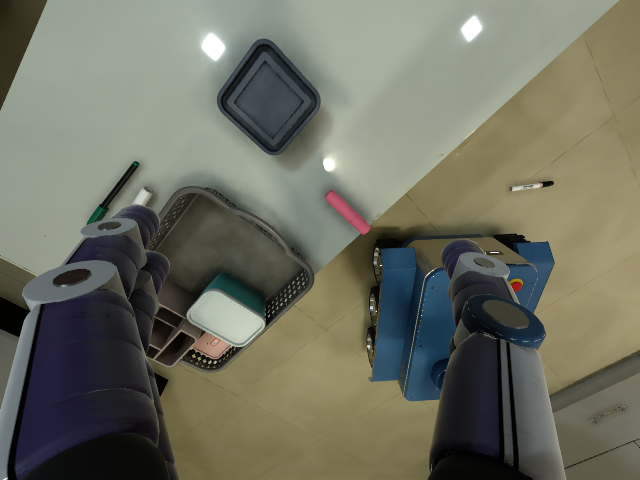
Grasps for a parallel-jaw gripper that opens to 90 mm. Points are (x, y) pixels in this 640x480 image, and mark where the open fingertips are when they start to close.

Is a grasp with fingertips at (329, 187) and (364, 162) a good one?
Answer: No

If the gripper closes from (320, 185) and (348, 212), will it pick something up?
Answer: No

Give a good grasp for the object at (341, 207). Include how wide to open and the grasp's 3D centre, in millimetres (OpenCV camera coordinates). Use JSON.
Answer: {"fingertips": [[338, 218], [356, 201]], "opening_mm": 42, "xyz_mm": [46, -51, 454]}

